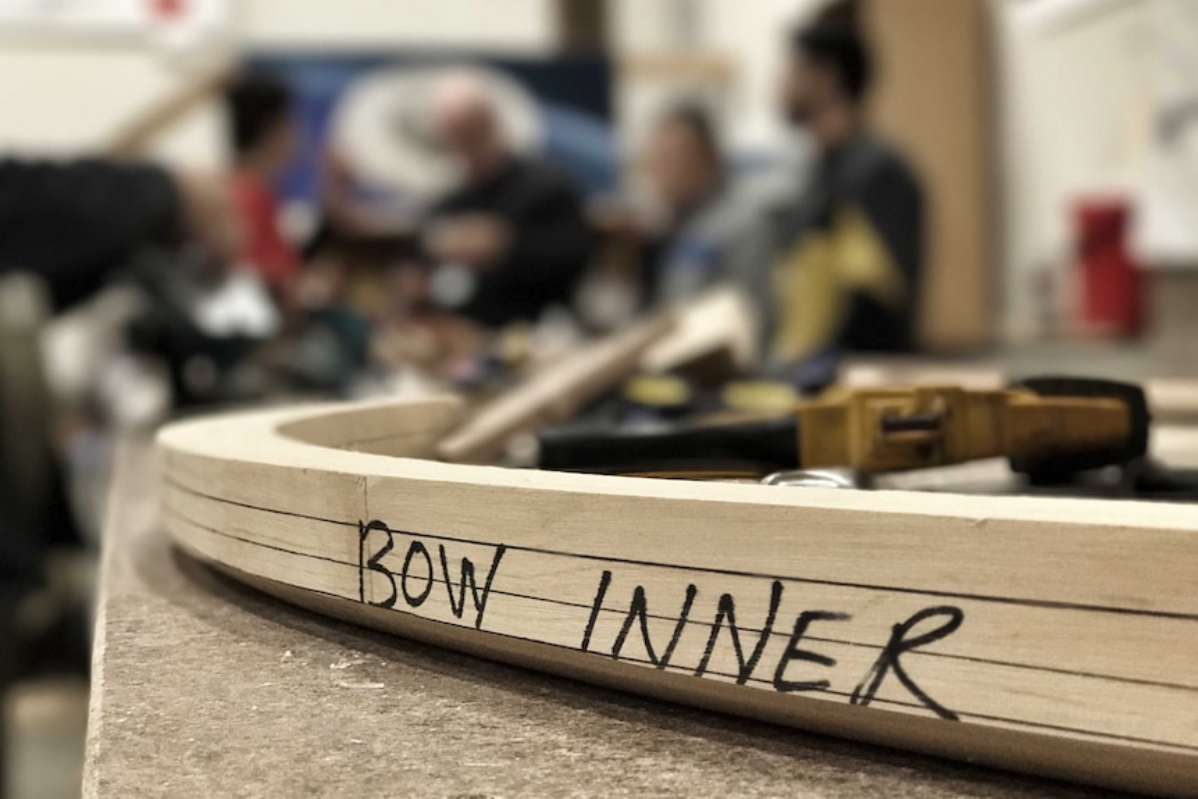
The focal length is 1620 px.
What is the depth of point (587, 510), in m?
1.434
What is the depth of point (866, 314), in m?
3.207
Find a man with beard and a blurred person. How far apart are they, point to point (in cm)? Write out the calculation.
Man with beard: at (837, 216), depth ≈ 340.1 cm
Blurred person: at (499, 218), depth ≈ 482.3 cm
Gap across the image ≈ 81.0 cm
Depth gap = 482.3 − 340.1 = 142.2 cm
Total distance = √(gap across the image² + depth gap²) = √(81.0² + 142.2²) = 163.7 cm
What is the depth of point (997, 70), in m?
3.553
